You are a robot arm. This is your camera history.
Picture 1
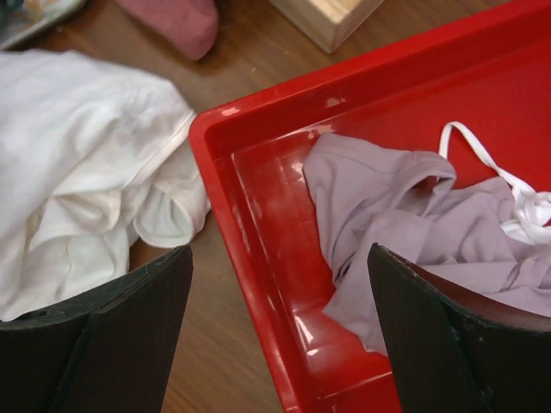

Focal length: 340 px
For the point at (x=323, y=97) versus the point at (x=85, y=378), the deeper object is the point at (x=323, y=97).
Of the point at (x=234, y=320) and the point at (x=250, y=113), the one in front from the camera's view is the point at (x=250, y=113).
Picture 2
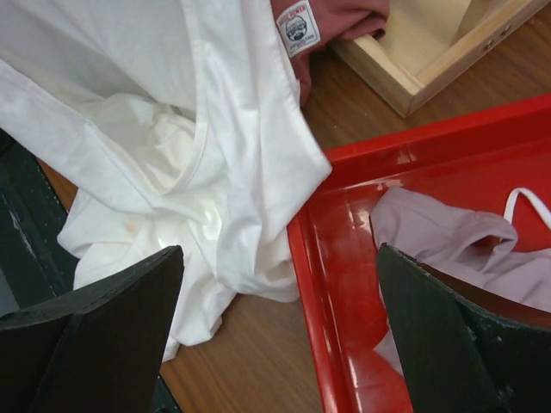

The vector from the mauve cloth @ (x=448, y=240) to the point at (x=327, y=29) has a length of 23.7 centimeters.
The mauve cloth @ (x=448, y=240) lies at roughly 32.1 centimeters from the camera.
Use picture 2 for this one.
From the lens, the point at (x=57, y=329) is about 6.7 centimeters away.
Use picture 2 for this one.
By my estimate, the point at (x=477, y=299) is 8.5 centimeters from the camera.
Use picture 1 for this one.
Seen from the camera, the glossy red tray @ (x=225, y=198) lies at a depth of 25.6 centimeters.
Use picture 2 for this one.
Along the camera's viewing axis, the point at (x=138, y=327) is 10.3 centimeters out.
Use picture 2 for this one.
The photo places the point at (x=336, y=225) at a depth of 37.1 centimeters.
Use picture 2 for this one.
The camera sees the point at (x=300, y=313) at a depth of 36.7 centimeters.
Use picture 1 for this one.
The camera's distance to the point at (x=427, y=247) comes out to 27.6 centimeters.
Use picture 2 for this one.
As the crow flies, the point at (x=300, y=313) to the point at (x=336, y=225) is 10.2 centimeters.
